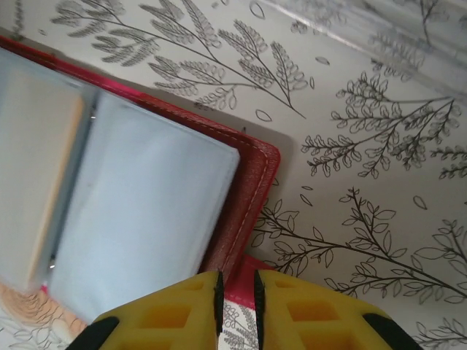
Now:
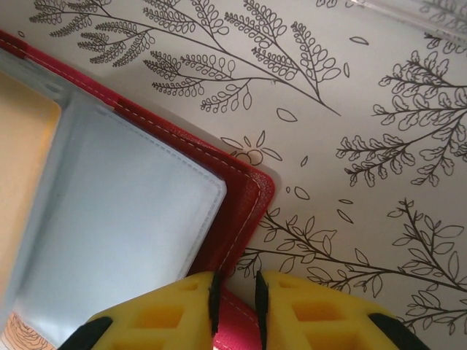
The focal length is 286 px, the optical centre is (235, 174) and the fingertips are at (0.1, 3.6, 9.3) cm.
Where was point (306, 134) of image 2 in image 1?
[278, 132]
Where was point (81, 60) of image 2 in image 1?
[94, 59]
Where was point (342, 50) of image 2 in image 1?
[309, 67]
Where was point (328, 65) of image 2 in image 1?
[298, 78]
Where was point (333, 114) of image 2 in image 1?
[300, 116]
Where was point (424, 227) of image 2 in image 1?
[366, 211]
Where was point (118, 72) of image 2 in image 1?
[126, 71]
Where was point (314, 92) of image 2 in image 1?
[286, 98]
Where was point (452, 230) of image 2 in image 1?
[387, 214]
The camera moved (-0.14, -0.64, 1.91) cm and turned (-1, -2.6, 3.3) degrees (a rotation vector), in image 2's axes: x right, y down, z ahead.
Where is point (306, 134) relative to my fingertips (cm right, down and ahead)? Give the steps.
Same point in image 1: (278, 132)
Lens distortion: small
Corrected for the turn = (278, 132) rotated by (1, 2.6, -3.3) degrees = (289, 124)
Shift in x = 289 - 306 = -17 px
Pixels from centre = 289 - 235 = 54 px
Depth = (focal length * move right - pixels from centre * move ahead) / shift = (286 * (-0.14) - 54 * 1.91) / (-17) = (-40.04 - 103.14) / (-17) = -143.18 / (-17) = 8.4 cm
Right of the camera = (x - centre x) * depth / focal length = (306 - 235) * 8.4 / 286 = 2.1 cm
Down from the camera = (y - centre y) * depth / focal length = (134 - 174) * 8.4 / 286 = -1.2 cm
Offset = (right, down, depth) - fingertips = (2.1, -1.2, 8.4) - (0.1, 3.6, 9.3) = (2.0, -4.8, -0.9) cm
Between the fingers? no
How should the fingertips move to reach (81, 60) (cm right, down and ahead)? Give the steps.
Same point in image 1: (94, 59)
Lens distortion: small
Corrected for the turn = (94, 59) rotated by (1, 2.6, -3.3) degrees = (103, 64)
Shift in x = 103 - 81 = 22 px
Pixels from centre = 103 - 235 = -132 px
Depth = (focal length * move right - pixels from centre * move ahead) / shift = (286 * (-0.14) - (-132) * 1.91) / 22 = (-40.04 - (-252.12)) / 22 = 212.08 / 22 = 9.6 cm
Right of the camera = (x - centre x) * depth / focal length = (81 - 235) * 9.6 / 286 = -5.2 cm
Down from the camera = (y - centre y) * depth / focal length = (60 - 174) * 9.6 / 286 = -3.8 cm
Offset = (right, down, depth) - fingertips = (-5.2, -3.8, 9.6) - (0.1, 3.6, 9.3) = (-5.3, -7.4, 0.3) cm
Between the fingers? no
